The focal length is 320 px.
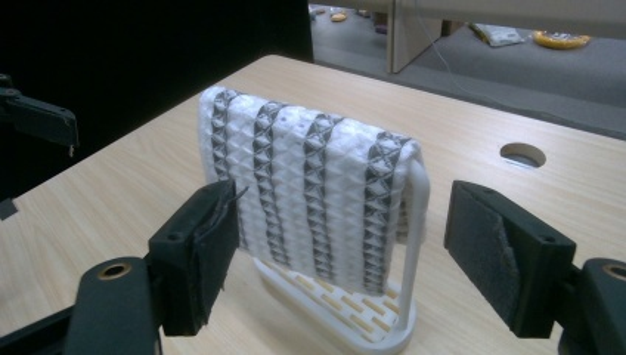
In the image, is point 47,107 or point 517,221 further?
point 47,107

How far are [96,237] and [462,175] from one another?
451mm

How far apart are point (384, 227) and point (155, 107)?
1197 mm

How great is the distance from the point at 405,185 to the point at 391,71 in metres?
1.77

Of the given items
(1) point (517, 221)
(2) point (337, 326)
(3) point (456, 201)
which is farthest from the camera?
(2) point (337, 326)

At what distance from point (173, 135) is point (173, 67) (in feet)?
2.52

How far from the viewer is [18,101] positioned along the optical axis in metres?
0.20

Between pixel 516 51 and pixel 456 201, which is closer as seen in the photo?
pixel 456 201

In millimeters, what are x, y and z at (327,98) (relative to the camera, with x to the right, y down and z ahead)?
(25, -135, 550)

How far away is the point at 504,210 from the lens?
0.252 ft

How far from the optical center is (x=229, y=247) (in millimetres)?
88

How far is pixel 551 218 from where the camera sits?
324 mm

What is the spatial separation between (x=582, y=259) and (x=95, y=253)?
0.51m

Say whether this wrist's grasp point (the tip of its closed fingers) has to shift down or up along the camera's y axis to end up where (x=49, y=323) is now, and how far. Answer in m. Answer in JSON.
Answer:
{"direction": "down", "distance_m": 0.020}

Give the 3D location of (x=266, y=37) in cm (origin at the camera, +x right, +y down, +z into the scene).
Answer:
(-21.8, -66.2, 152.0)

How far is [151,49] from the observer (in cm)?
107.8

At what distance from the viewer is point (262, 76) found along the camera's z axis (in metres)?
0.64

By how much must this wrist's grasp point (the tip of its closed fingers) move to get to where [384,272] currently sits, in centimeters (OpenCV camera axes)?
(3.4, 5.1, 7.9)

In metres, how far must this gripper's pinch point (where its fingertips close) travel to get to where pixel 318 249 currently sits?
0.11

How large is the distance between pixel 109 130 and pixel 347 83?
2.841 ft

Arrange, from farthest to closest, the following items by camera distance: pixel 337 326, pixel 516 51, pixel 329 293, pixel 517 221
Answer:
pixel 516 51 > pixel 329 293 > pixel 337 326 > pixel 517 221

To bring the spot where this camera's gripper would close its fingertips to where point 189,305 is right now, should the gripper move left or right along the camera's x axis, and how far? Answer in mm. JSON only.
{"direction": "left", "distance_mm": 35}

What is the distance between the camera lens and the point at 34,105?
0.20 meters

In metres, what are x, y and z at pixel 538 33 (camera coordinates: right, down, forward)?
(1.279, -0.815, 1.805)

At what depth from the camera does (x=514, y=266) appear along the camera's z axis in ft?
0.23

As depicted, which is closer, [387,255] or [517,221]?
[517,221]

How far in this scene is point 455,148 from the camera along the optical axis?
1.370 ft
